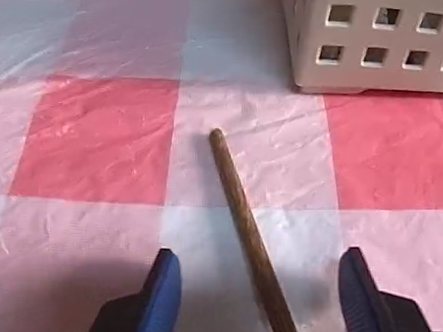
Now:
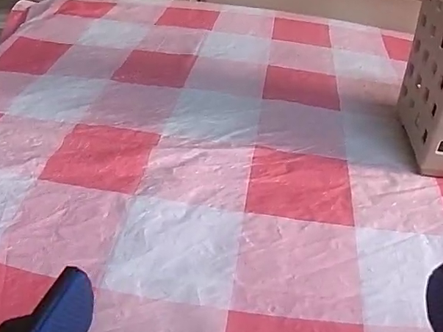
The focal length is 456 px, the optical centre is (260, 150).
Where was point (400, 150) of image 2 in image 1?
[273, 52]
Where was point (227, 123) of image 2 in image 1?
[26, 43]
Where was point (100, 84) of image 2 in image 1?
out of view
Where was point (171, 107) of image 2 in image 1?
out of view
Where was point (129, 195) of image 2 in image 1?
out of view
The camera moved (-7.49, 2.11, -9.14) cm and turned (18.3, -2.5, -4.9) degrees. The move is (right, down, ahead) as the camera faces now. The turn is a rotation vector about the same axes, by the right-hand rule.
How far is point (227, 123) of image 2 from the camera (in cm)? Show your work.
In image 1: (26, 43)
Lens distortion: too large to triangulate
Estimated depth ~ 28.6 cm
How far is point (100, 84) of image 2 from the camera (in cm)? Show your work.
In image 1: out of view, so can't triangulate
Estimated depth ~ 30.7 cm
